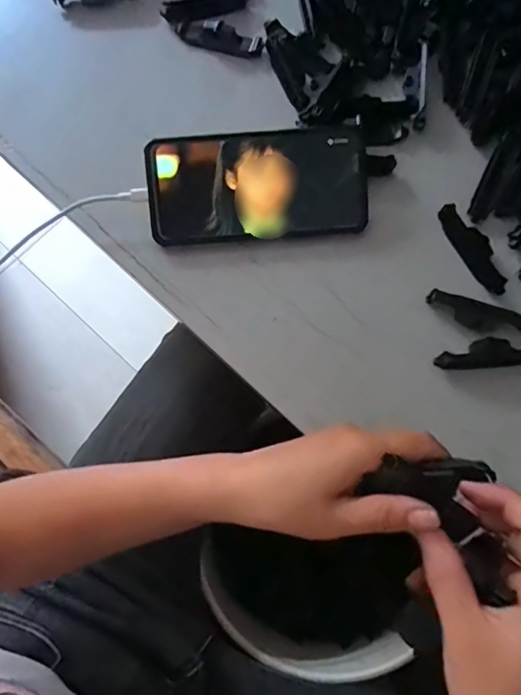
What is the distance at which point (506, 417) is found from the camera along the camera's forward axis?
14.09 inches

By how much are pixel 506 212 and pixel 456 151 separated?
0.222 ft

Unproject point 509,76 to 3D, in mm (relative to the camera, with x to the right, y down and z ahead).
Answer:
(210, -229, 409)

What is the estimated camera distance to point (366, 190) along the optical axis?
38.1 centimetres

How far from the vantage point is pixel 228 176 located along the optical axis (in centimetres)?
37.7

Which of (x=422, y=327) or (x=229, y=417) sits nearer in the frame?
(x=422, y=327)

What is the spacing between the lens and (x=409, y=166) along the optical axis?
0.404 meters

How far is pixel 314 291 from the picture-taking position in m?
0.382

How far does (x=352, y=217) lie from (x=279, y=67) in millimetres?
162

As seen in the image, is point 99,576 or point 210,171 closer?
point 210,171

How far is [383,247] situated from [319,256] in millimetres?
52

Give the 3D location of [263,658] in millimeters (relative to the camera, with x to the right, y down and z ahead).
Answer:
(3, 315, 491)

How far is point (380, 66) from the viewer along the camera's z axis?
42.0 centimetres

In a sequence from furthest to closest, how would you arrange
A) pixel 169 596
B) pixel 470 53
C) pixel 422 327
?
pixel 169 596 > pixel 470 53 > pixel 422 327

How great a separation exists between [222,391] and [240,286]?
0.114 meters

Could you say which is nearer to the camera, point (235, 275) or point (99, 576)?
point (235, 275)

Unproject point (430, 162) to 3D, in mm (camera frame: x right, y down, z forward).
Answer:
(142, -155, 406)

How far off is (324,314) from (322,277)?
3.0 cm

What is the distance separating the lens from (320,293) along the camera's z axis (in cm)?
38.2

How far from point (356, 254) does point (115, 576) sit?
36.9cm

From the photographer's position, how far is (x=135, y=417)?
18.56 inches

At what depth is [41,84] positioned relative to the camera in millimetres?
470

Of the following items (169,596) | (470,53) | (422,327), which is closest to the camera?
(422,327)
